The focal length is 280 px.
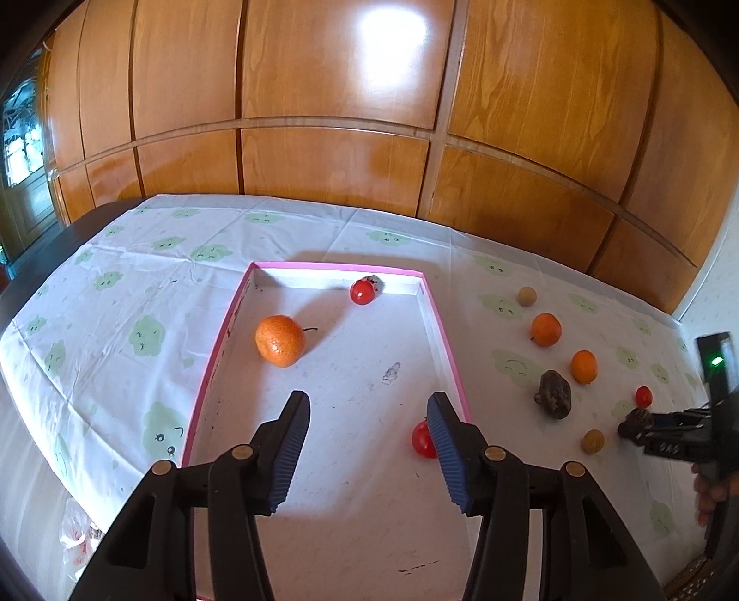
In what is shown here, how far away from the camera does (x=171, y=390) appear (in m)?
0.194

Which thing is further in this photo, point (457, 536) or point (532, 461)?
point (532, 461)

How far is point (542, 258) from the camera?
44.7 cm

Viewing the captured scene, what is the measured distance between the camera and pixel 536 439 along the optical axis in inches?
8.10

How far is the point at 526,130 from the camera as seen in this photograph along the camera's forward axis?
33.1 centimetres

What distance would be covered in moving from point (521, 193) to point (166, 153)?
78.1 cm

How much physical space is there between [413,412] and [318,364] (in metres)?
0.087

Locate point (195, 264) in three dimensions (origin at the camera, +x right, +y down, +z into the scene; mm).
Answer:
(-226, -76, 320)

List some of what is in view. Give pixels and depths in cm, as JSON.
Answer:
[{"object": "orange", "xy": [280, 341], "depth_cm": 20.3}, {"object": "tomato", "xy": [362, 291], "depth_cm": 27.9}]

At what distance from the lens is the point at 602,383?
0.847 feet

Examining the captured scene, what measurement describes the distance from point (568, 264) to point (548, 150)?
0.238m

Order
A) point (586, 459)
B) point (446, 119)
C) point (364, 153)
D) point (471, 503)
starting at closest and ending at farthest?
point (471, 503) → point (586, 459) → point (446, 119) → point (364, 153)

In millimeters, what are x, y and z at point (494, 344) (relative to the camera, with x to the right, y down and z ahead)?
(138, 24, 285)

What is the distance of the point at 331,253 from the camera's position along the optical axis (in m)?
0.362

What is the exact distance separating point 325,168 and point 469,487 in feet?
1.721

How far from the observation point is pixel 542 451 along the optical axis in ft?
0.645

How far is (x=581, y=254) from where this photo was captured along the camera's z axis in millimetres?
444

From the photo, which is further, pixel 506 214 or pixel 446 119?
pixel 506 214
